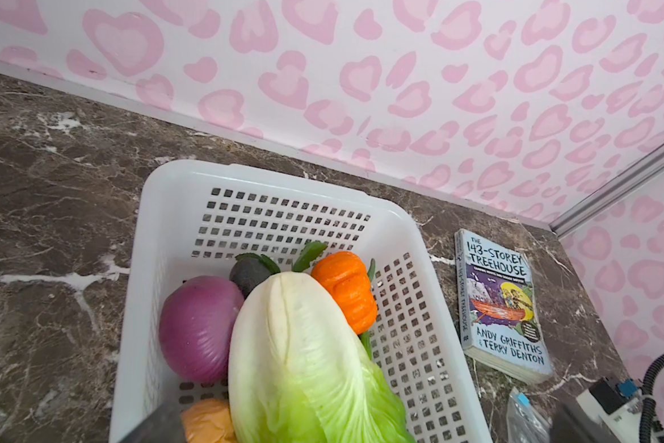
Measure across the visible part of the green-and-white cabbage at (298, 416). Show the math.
Actual size ≈ 12.1 cm
Edge pixels: (233, 428), (400, 399)
Apparent size = √((400 - 233)² + (428 - 399)²) = 169 px
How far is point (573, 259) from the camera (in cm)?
89.4
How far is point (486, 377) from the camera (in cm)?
49.7
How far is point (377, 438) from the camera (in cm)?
25.7
